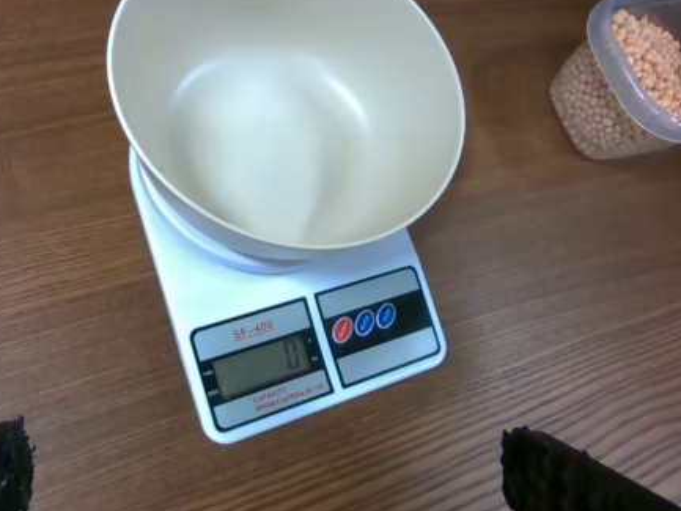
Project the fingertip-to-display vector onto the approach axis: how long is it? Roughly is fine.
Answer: Roughly 0.15 meters
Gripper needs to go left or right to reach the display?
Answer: Left
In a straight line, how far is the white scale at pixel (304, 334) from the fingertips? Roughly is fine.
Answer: Roughly 0.19 meters
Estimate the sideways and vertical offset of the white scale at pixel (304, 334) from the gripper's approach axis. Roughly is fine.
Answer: Right: 0.01 meters; down: 0.08 meters
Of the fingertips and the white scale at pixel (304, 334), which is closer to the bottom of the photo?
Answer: The fingertips
